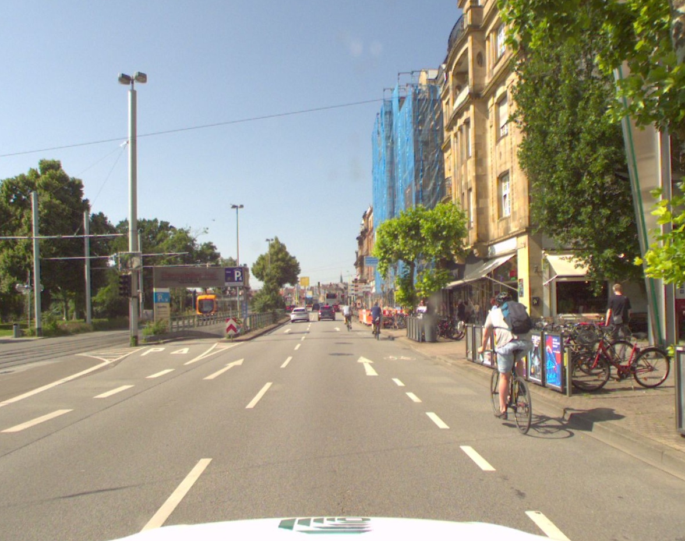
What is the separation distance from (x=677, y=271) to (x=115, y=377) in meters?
12.4

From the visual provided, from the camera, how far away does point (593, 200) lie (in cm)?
1898

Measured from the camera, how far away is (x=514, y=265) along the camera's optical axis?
28440 mm

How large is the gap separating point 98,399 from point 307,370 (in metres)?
4.99

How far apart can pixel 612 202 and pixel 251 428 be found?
15.6 meters

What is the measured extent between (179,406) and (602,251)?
620 inches

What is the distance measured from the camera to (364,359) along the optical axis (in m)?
16.6

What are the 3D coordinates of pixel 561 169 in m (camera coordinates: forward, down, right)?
(19.33, -3.27, 7.22)

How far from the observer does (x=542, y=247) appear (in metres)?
23.1

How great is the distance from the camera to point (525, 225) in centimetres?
2334

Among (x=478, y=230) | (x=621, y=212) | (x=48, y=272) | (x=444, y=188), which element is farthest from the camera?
(x=48, y=272)

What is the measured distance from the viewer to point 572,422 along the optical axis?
25.1ft

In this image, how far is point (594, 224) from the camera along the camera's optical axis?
62.0 ft

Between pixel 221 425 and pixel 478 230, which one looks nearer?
pixel 221 425

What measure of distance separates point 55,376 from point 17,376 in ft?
3.92

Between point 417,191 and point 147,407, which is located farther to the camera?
point 417,191

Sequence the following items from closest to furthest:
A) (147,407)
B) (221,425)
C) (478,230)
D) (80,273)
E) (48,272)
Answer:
(221,425), (147,407), (478,230), (48,272), (80,273)

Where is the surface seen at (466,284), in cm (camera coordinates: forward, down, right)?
(3254, 84, 697)

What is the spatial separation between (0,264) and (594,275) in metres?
45.8

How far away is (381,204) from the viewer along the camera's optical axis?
185 feet

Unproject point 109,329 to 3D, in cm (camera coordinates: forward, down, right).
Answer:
(5045, 533, -2140)

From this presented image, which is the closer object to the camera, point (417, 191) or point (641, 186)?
point (641, 186)

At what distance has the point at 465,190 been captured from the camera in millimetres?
30286
